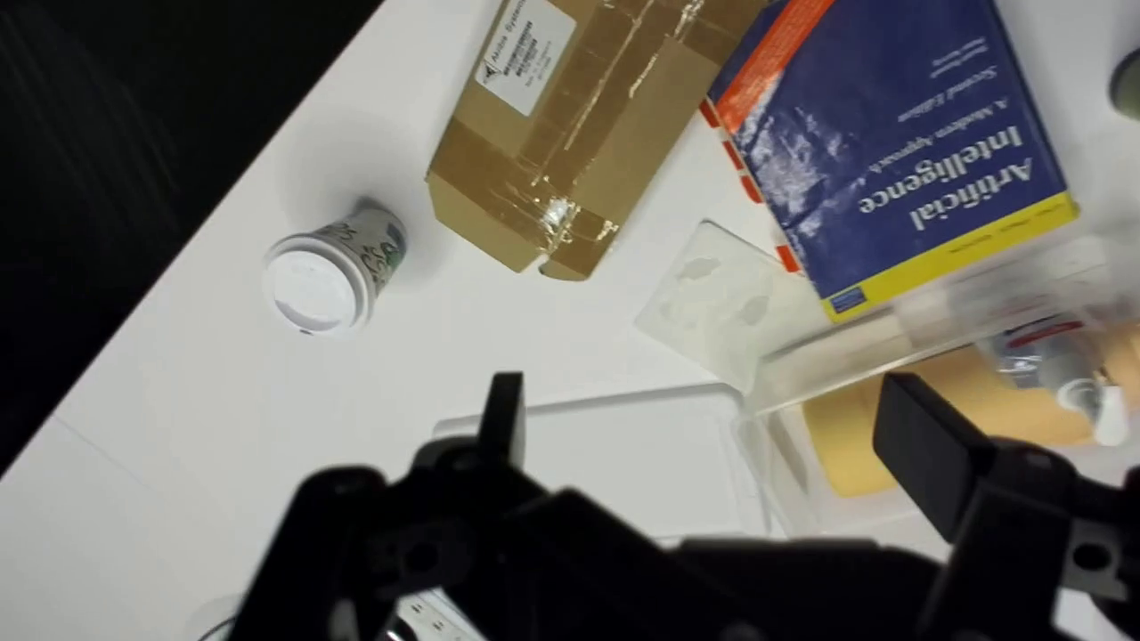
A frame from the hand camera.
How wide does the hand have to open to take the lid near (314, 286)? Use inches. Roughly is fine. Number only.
3
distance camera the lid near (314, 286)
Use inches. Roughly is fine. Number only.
20
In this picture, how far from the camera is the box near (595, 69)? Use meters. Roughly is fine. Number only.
0.46
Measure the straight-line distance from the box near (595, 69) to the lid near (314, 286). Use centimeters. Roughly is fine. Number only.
27
